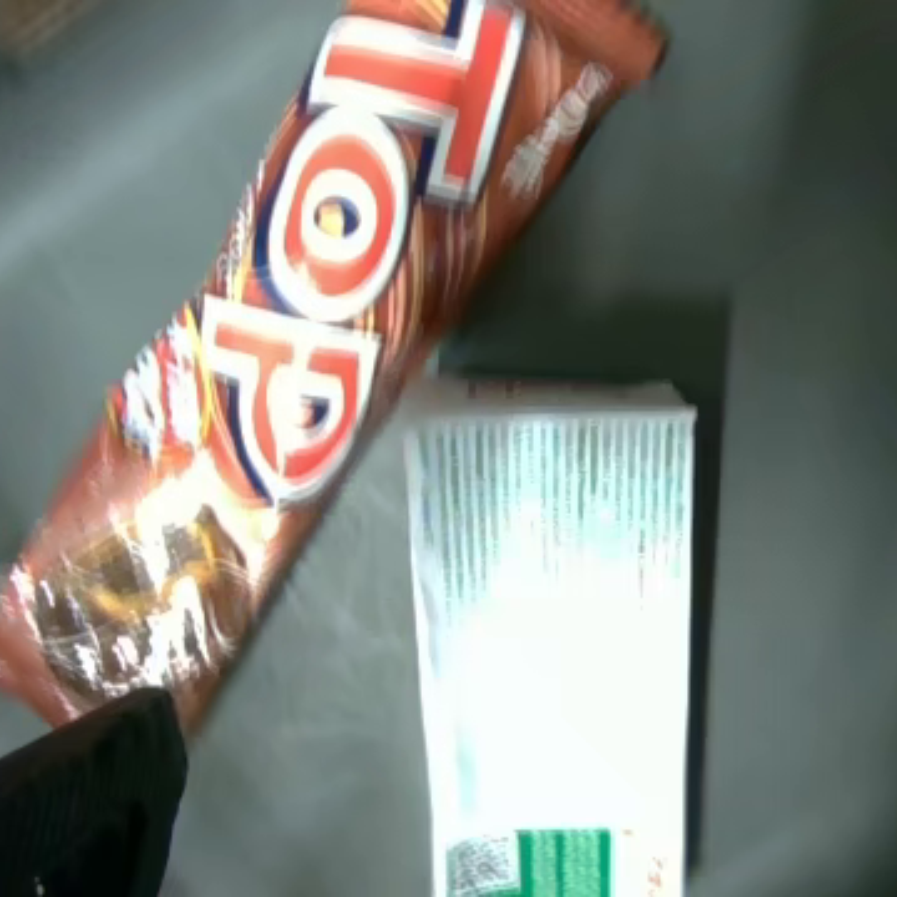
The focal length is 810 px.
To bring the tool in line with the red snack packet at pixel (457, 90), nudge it left.
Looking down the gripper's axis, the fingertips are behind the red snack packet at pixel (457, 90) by 8.1 cm.
